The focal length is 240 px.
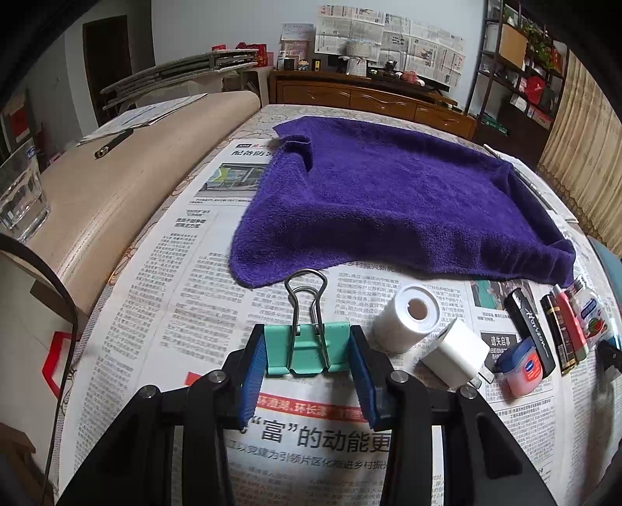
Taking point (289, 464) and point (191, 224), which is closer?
point (289, 464)

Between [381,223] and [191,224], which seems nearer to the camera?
[381,223]

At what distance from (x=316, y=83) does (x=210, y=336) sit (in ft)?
6.76

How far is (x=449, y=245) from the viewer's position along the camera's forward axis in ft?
0.47

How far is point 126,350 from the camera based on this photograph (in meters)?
0.11

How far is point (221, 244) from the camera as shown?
17.0cm

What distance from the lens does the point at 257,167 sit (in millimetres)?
244

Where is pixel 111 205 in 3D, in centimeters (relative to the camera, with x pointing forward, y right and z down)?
(14.9, -16.8, -5.6)

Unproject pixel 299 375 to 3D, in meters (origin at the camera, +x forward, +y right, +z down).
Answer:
(0.116, -0.004, 0.054)

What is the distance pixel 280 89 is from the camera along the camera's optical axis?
1.55m

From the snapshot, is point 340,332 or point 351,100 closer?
point 340,332

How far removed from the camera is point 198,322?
0.429 ft

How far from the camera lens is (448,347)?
0.327 feet

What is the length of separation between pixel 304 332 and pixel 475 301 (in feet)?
0.43

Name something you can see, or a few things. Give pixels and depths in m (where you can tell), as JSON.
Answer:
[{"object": "clear pill bottle", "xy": [588, 309]}, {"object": "glass", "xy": [21, 194]}, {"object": "black tube", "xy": [530, 331]}, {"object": "purple towel", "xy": [388, 198], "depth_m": 0.207}, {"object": "teal binder clip", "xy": [305, 346], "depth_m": 0.110}, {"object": "pink highlighter", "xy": [572, 323]}]

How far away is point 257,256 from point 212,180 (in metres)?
0.13

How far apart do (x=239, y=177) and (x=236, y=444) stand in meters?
0.23

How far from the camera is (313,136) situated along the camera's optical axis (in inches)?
9.93
